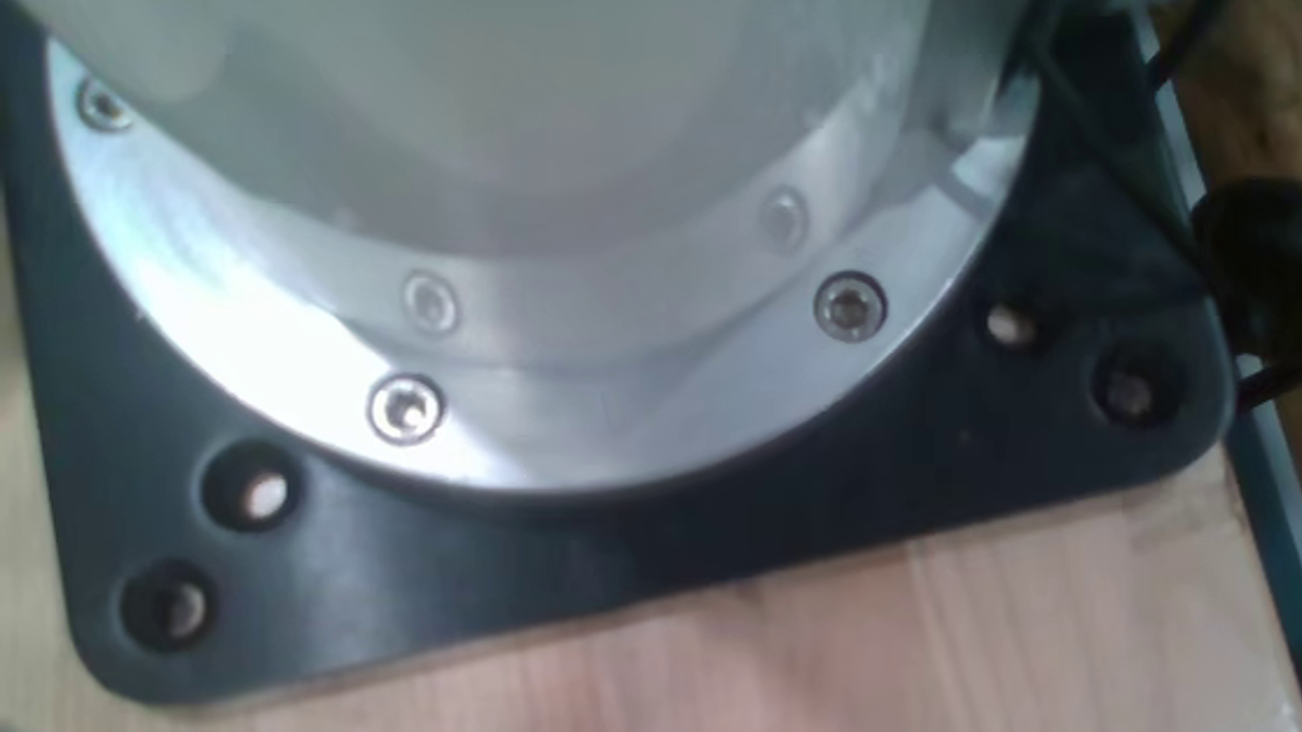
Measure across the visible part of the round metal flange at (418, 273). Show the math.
Actual size ≈ 10.1 cm
Edges: (107, 261), (948, 294)
Size in the image = √((948 - 107)² + (294 - 261)²) = 842 px
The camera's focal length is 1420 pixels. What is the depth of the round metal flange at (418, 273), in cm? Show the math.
Distance = focal length × actual size / size in the image = 1420 × 10.1 / 842 = 17.0 cm
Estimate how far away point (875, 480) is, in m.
0.181
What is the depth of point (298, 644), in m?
0.177
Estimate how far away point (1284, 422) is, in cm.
92.1
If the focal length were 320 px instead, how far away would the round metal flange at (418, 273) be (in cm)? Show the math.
Distance = focal length × actual size / size in the image = 320 × 10.1 / 842 = 3.8 cm
